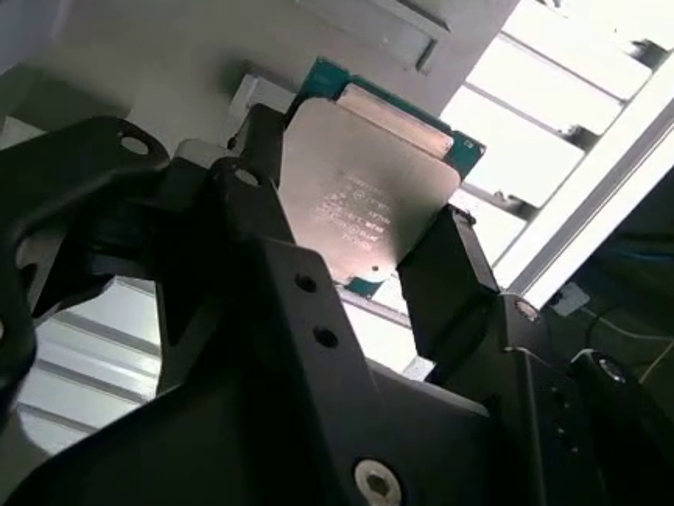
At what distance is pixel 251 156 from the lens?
12.1cm

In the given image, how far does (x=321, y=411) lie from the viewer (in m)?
0.067

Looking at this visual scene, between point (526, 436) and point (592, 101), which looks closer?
point (526, 436)

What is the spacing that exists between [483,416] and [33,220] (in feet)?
0.225

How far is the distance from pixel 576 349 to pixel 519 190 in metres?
1.333

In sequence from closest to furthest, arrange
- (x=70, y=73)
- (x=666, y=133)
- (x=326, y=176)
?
1. (x=326, y=176)
2. (x=70, y=73)
3. (x=666, y=133)

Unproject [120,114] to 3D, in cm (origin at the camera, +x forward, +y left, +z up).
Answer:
(23.8, 8.6, 5.5)

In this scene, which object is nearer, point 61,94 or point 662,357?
point 61,94

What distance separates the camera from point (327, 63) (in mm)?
130

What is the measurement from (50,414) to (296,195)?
0.281 meters

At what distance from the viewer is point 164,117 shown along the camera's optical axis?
240 mm

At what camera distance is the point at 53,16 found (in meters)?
0.208

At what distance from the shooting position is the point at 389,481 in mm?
65

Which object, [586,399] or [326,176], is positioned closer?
[586,399]

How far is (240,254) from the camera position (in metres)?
0.089

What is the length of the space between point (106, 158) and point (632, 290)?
140.5cm

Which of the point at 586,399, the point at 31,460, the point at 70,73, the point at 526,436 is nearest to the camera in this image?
the point at 31,460

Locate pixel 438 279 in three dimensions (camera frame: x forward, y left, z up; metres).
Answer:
(0.141, -0.023, -0.006)

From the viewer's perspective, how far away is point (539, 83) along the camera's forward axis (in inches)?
9.55

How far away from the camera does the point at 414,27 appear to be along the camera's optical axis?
8.28 inches

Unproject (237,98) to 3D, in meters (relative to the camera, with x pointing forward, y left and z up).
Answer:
(0.224, 0.037, 0.057)

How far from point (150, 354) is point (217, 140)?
0.450ft

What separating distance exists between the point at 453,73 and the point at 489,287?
0.419 feet
